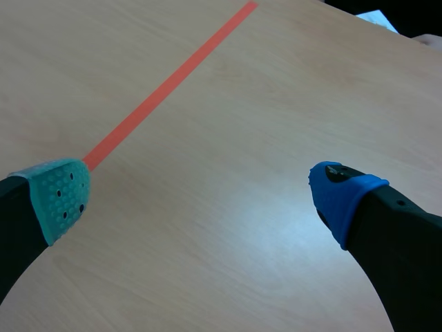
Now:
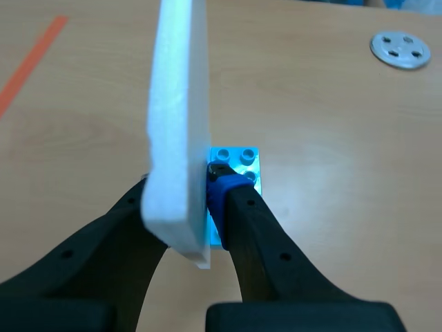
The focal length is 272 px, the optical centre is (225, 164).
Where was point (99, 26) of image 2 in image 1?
[282, 18]
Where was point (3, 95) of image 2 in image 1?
[214, 42]
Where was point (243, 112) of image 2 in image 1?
[373, 114]
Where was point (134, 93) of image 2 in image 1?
[299, 72]
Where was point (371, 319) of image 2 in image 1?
on the gripper
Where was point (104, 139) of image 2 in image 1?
[274, 95]
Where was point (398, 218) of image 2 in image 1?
out of view
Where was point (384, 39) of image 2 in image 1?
out of view
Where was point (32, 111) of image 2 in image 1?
[231, 59]
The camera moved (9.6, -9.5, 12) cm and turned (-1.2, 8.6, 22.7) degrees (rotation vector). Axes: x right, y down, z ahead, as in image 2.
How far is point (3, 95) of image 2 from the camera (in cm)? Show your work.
Same point in image 1: (214, 42)
Lens distortion: too large to triangulate
Depth by eye ≈ 30.8 cm
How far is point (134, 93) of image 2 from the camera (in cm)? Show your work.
Same point in image 1: (299, 72)
Lens distortion: small
Corrected for the turn = (299, 72) rotated by (1.2, -8.6, -22.7) degrees = (217, 54)
Parallax in x = 217 - 134 = 83 px
Pixels from centre = 217 - 225 = -8 px
Depth = (focal length × move right - pixels from centre × move ahead) / parallax = (272 × 9.6 - (-8) × 12) / 83 = (2611.2 - (-96)) / 83 = 2707.2 / 83 = 32.6 cm
